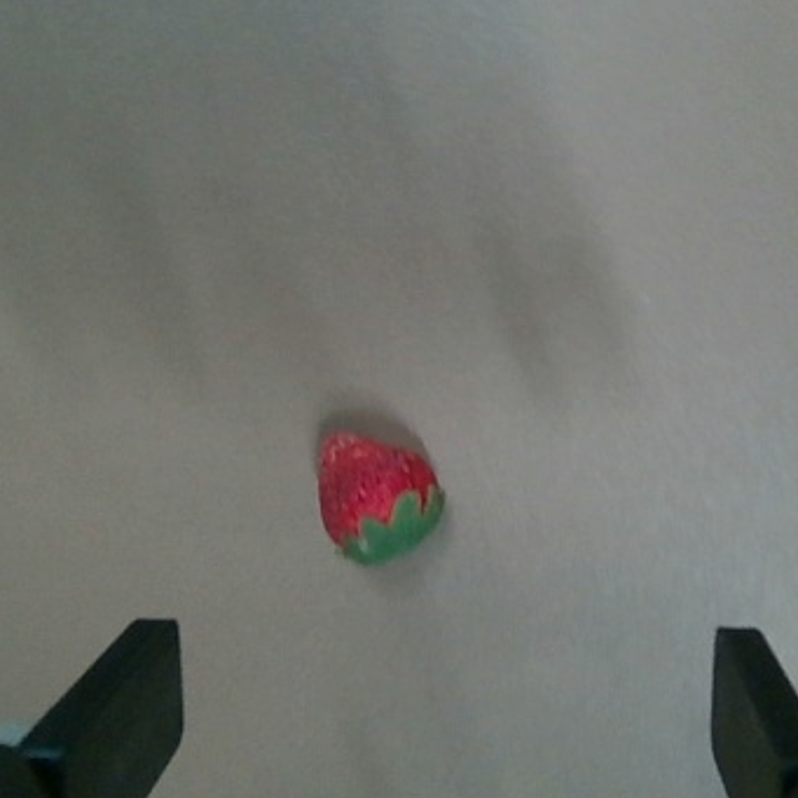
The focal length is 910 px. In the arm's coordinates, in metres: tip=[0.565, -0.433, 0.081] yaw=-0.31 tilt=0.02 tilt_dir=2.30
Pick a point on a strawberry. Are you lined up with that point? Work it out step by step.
Strawberry: at (382, 494)
Spot straight below the gripper: (472, 537)
Offset right in the image ≈ -0.020 m
Offset up in the image ≈ 0.020 m
Image right, in the arm's axes = (cos(yaw), sin(yaw)) = (cos(-0.31), sin(-0.31)) = (0.952, -0.305)
Image up, in the arm's axes = (-sin(yaw), cos(yaw)) = (0.305, 0.952)
Move = offset right × image right + offset up × image up = -0.020 × (0.952, -0.305) + 0.020 × (0.305, 0.952) = (-0.013, 0.025) m
Goal = tip + move = (0.565, -0.433) + (-0.013, 0.025) = (0.552, -0.408) m
Distance to move = √((-0.013)² + 0.025²) = 0.028 m
Lined up (within 0.02 m)? 0.028 ≥ 0.02, so no
